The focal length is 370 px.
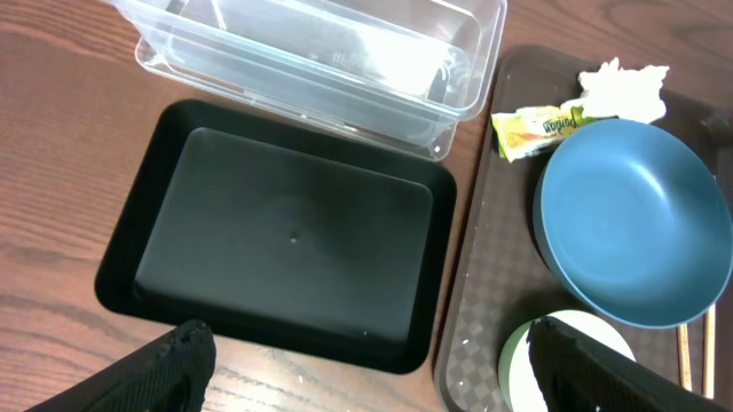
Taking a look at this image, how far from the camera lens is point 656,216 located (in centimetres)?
39.6

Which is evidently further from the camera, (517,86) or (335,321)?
(517,86)

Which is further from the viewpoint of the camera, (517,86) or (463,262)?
(517,86)

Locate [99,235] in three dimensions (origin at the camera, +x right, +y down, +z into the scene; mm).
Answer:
(-239, 25, 325)

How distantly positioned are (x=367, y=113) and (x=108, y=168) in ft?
0.798

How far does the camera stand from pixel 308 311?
33.3cm

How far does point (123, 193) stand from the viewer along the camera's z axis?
0.336 meters

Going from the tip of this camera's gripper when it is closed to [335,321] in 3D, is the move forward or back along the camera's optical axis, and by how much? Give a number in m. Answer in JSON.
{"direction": "forward", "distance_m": 0.240}

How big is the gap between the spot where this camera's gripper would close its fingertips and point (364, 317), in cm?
25.3

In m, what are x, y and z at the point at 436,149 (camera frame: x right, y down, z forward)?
(0.069, -0.059, 0.384)

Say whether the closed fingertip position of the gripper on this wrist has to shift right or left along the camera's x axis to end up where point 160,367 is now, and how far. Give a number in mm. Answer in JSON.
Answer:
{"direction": "left", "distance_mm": 40}

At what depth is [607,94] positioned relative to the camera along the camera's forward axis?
0.406 m

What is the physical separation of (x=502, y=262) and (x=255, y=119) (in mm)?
275

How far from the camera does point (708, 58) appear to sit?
47.1cm

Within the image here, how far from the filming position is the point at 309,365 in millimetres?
324

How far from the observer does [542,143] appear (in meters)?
0.394

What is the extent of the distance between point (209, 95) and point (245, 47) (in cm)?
10.2

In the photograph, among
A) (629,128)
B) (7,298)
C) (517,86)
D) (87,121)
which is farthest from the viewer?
(517,86)

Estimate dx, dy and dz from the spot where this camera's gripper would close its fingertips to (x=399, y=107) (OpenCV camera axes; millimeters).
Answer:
(25, -116, 210)

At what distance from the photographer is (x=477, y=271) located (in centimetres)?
36.3

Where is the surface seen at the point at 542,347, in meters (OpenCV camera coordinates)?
(0.042, 0.034, 0.091)

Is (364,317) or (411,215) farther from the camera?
(411,215)

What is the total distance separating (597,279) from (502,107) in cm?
20.6

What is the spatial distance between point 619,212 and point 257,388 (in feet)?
1.317

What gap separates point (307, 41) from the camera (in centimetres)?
39.1

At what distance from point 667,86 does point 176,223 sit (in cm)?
57.5

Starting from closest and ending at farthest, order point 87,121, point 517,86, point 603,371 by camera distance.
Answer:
point 603,371 < point 87,121 < point 517,86
